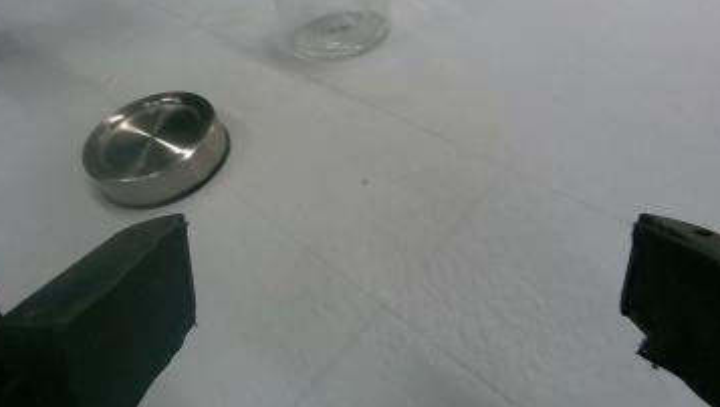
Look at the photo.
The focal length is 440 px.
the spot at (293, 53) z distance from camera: 30 cm
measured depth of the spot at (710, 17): 27 cm
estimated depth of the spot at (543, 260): 18 cm
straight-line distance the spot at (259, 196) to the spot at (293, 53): 13 cm
